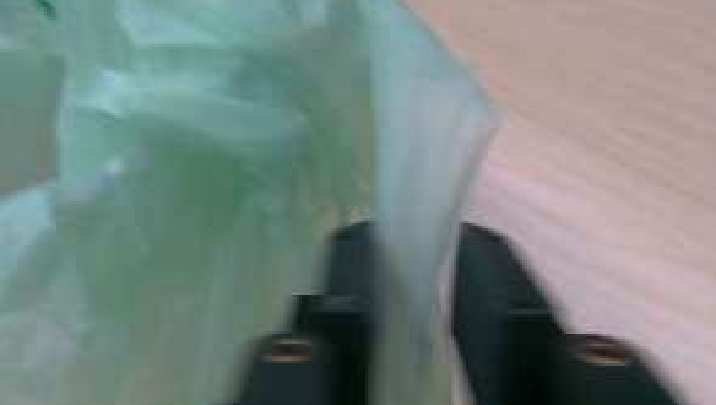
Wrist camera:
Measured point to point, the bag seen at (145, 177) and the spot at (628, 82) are two hundred fifty-one millimetres apart.
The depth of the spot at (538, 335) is seventy-three millimetres.
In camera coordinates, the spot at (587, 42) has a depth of three hundred seventeen millimetres.
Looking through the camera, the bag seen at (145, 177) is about one hundred seventy-four millimetres away.
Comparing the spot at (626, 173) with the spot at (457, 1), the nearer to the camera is the spot at (626, 173).
